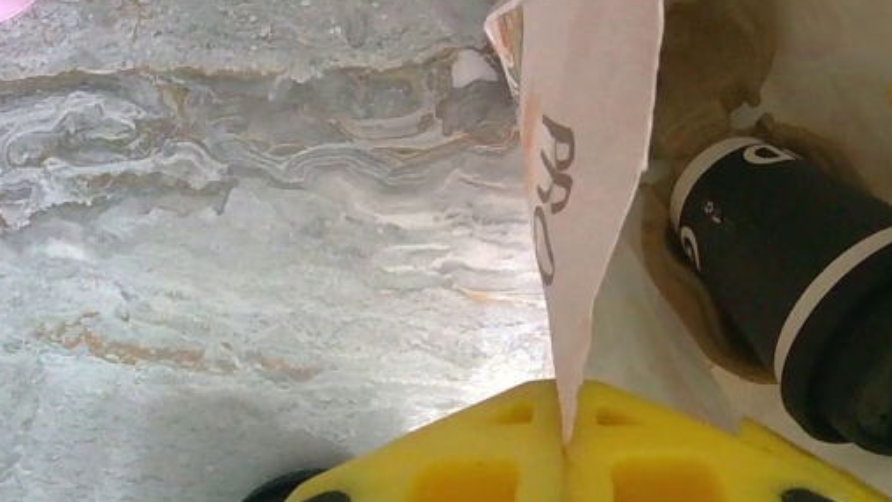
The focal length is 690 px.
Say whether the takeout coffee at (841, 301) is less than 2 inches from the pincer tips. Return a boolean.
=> false
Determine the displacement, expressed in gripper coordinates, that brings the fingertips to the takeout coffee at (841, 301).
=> 2.6 inches right, 1.1 inches down, 2.5 inches forward
